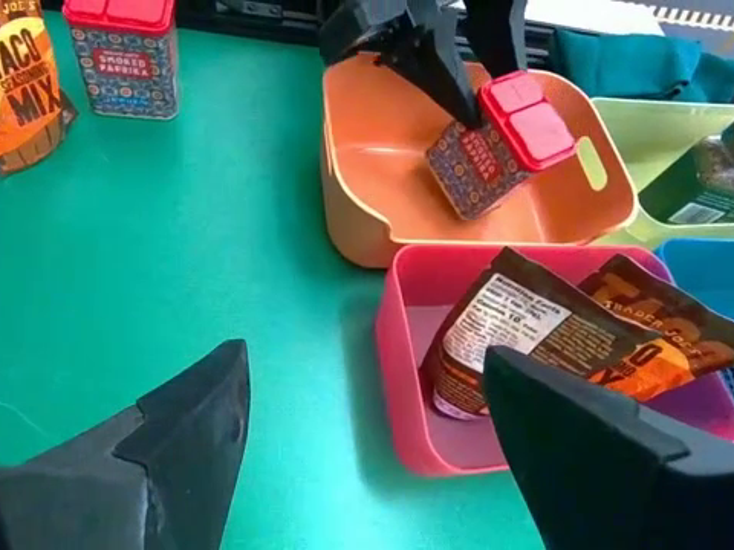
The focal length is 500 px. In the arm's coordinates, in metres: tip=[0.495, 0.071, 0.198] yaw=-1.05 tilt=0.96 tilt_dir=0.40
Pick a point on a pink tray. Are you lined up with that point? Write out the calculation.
Pink tray: at (407, 379)
Going straight down, the gripper lands at: (287, 509)
Error right in the image ~ 0.054 m
Error up in the image ~ 0.054 m
Image right, in the arm's axes = (cos(yaw), sin(yaw)) = (cos(-1.05), sin(-1.05)) = (0.498, -0.867)
Image up, in the arm's axes = (-sin(yaw), cos(yaw)) = (0.867, 0.498)
Move = error right * image right + error up * image up = 0.054 * (0.498, -0.867) + 0.054 * (0.867, 0.498) = (0.074, -0.020) m
Goal = tip + move = (0.495, 0.071) + (0.074, -0.020) = (0.569, 0.051) m
Distance to move = sqrt(0.074**2 + (-0.020)**2) = 0.077 m
Lined up (within 0.02 m)? 0.077 >= 0.02, so no
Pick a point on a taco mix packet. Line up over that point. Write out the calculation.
Taco mix packet: at (566, 352)
Going straight down, the gripper lands at: (287, 509)
Error right in the image ~ 0.126 m
Error up in the image ~ 0.060 m
Image right, in the arm's axes = (cos(yaw), sin(yaw)) = (cos(-1.05), sin(-1.05)) = (0.498, -0.867)
Image up, in the arm's axes = (-sin(yaw), cos(yaw)) = (0.867, 0.498)
Move = error right * image right + error up * image up = 0.126 * (0.498, -0.867) + 0.060 * (0.867, 0.498) = (0.115, -0.079) m
Goal = tip + move = (0.495, 0.071) + (0.115, -0.079) = (0.610, -0.008) m
Distance to move = sqrt(0.115**2 + (-0.079)**2) = 0.140 m
Already lined up (within 0.02 m)? 0.140 >= 0.02, so no
